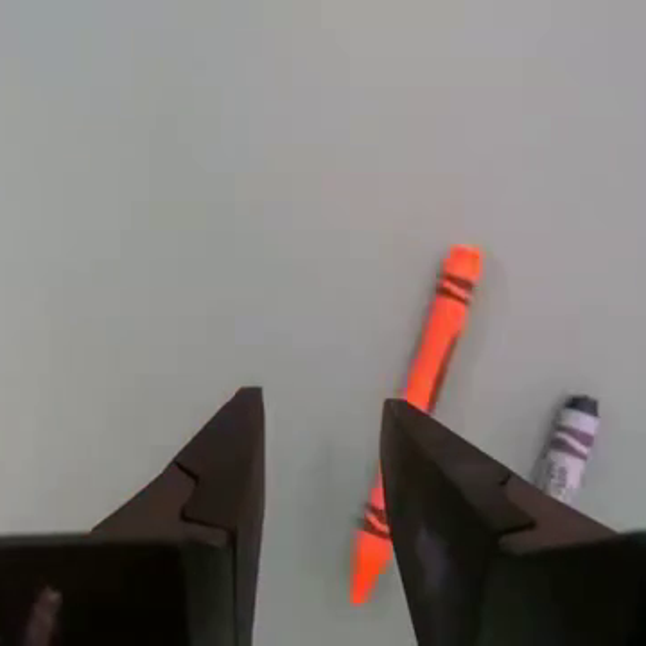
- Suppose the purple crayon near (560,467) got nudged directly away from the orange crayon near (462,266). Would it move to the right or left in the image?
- right
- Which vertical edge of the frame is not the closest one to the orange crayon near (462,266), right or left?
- left
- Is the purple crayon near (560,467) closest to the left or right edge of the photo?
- right
